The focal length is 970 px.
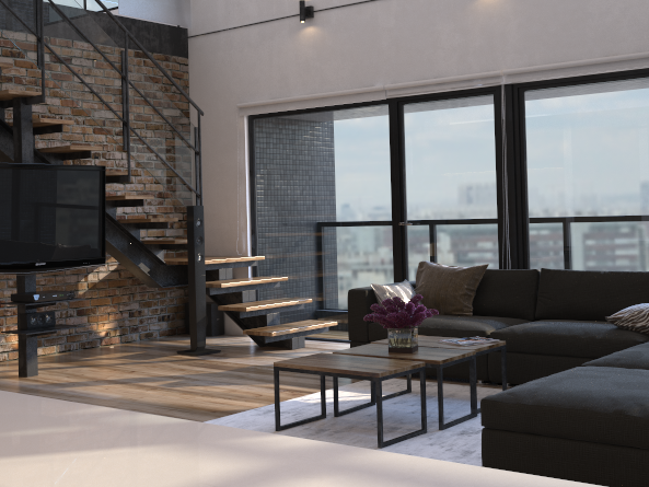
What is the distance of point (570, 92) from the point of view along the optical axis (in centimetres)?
715

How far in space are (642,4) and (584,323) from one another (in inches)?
89.4

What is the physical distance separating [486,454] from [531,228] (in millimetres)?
3636

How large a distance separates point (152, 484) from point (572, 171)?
615cm

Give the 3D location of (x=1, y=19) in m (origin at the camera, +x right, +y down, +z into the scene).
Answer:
(-2.21, -1.53, 6.46)

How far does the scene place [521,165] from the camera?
24.2 ft

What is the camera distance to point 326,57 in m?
8.32

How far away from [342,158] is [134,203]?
1.84 m

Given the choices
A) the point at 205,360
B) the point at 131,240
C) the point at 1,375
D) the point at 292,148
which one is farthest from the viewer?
the point at 292,148

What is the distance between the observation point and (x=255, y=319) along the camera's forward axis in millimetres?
8321

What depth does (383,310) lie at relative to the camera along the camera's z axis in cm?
529

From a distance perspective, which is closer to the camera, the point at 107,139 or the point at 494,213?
the point at 494,213

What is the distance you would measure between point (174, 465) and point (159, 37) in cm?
789

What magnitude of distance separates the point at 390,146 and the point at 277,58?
1425 mm

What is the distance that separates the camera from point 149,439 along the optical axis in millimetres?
1731

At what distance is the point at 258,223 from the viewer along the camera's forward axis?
894 centimetres

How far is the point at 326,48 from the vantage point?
832cm

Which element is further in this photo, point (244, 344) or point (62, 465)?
point (244, 344)

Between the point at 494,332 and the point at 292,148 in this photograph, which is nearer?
the point at 494,332

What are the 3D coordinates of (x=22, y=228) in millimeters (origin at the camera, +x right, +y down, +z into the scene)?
(-2100, -105, 6636)

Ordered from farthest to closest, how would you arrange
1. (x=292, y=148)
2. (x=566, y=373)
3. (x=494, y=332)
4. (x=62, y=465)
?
(x=292, y=148), (x=494, y=332), (x=566, y=373), (x=62, y=465)

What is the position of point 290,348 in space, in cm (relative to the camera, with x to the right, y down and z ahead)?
(-28, 86, 801)

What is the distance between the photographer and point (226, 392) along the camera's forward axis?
20.1ft
